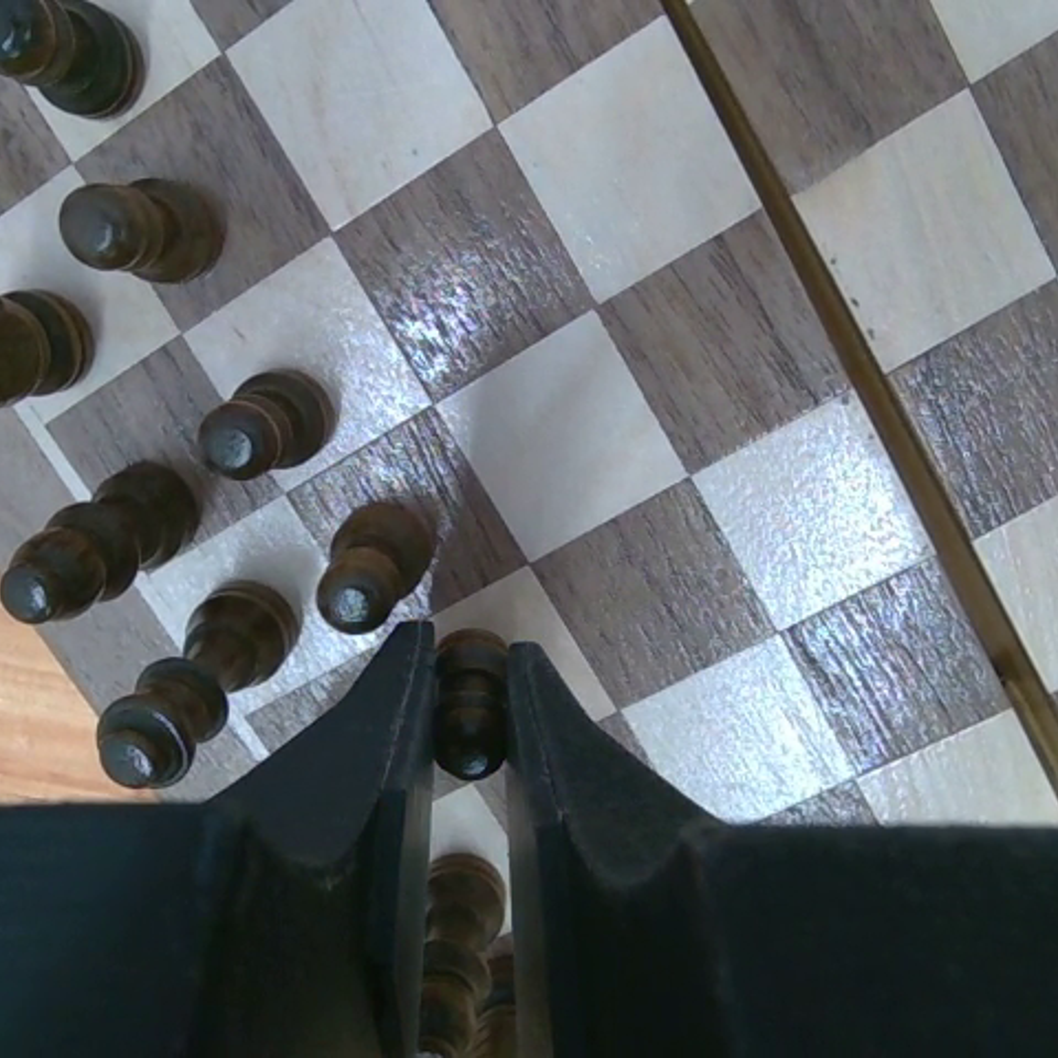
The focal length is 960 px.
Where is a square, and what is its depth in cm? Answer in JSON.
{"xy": [825, 508], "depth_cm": 15.2}
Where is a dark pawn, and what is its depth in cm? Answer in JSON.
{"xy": [472, 704], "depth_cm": 13.6}
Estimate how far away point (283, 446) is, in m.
0.14
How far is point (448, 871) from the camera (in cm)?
17.2
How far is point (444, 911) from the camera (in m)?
0.17
